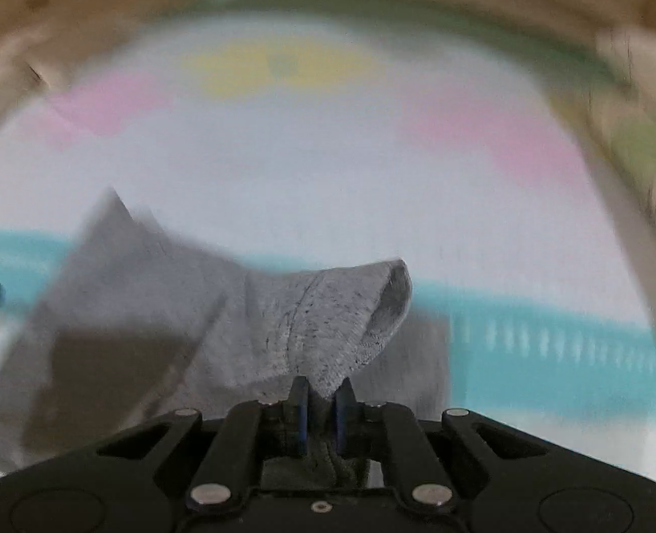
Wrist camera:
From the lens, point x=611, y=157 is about 46.1 centimetres away.
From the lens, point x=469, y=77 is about 55.7 centimetres away.
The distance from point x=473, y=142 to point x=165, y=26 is 74.3 centimetres.
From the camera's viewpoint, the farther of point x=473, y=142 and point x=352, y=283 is point x=473, y=142.
